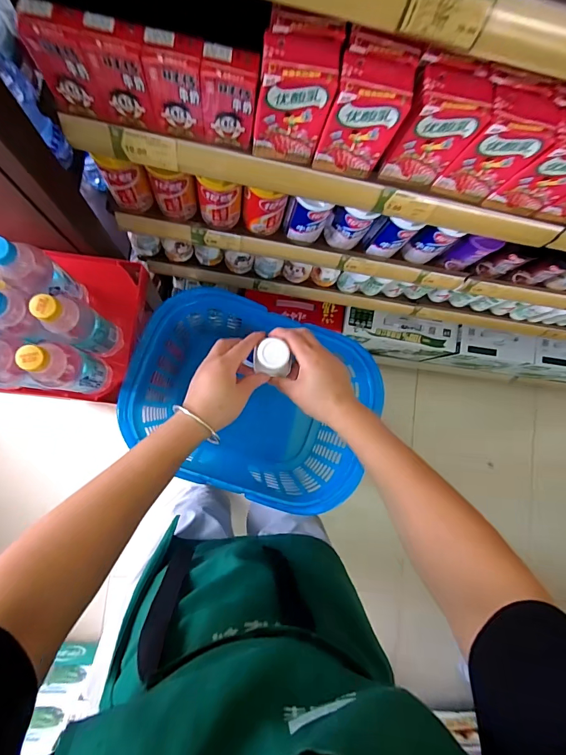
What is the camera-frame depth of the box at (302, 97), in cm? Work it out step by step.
Opposite edges: (302, 33), (286, 162)
Actual size across the view ≈ 12.8 cm
Size in the image = √((302 - 286)² + (162 - 33)²) = 130 px
Focal length ≈ 380 px
Distance from the camera = focal length · actual size / size in the image = 380 · 12.8 / 130 = 37.4 cm
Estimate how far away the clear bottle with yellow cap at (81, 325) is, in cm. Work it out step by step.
Opposite edges: (32, 296), (120, 348)
Actual size across the view ≈ 14.6 cm
Size in the image = √((120 - 32)² + (348 - 296)²) = 102 px
Distance from the camera = focal length · actual size / size in the image = 380 · 14.6 / 102 = 54.4 cm
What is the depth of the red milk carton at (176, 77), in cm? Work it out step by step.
Opposite edges: (171, 32), (172, 136)
Actual size across the view ≈ 10.0 cm
Size in the image = √((172 - 171)² + (136 - 32)²) = 104 px
Distance from the camera = focal length · actual size / size in the image = 380 · 10.0 / 104 = 36.5 cm
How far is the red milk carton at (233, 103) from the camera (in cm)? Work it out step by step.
Opposite edges: (232, 48), (220, 146)
Actual size across the view ≈ 9.8 cm
Size in the image = √((232 - 220)² + (146 - 48)²) = 99 px
Distance from the camera = focal length · actual size / size in the image = 380 · 9.8 / 99 = 37.6 cm
